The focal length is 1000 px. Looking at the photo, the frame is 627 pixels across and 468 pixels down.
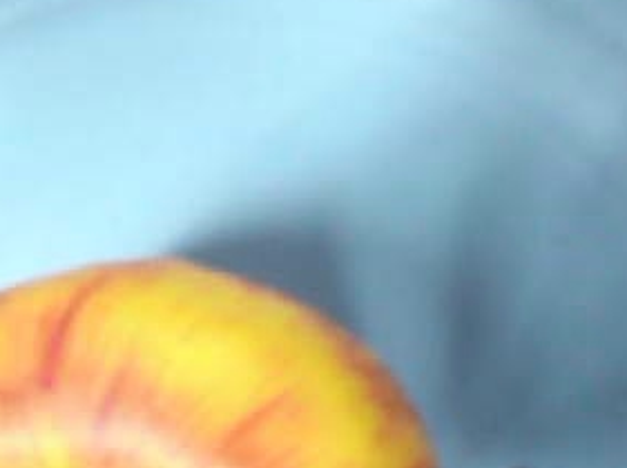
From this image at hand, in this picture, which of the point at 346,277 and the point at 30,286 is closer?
the point at 30,286

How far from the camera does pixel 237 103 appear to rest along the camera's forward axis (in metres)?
0.147

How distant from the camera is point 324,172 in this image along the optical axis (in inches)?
5.80

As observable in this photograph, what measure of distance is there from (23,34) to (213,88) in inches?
1.13

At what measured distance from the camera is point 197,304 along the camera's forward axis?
89 mm

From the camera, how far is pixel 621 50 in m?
0.146

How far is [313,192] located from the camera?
147mm

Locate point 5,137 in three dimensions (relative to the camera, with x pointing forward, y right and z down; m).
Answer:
(0.147, -0.046, -0.015)

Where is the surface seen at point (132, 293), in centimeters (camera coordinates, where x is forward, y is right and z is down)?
(9.0, -1.6, 0.5)

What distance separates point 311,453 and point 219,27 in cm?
8.0

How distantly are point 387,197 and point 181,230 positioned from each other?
3.0 centimetres

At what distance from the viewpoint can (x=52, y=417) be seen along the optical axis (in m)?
0.083

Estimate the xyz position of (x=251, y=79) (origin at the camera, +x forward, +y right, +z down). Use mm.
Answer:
(147, -9, -22)

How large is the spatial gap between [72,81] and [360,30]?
4.2cm

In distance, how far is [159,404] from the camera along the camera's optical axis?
0.271 ft

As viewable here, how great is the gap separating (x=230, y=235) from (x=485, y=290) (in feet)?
0.122

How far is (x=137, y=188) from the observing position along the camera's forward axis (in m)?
0.147

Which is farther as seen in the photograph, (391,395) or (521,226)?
(521,226)

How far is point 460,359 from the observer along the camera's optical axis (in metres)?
0.146

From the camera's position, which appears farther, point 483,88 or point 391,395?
point 483,88
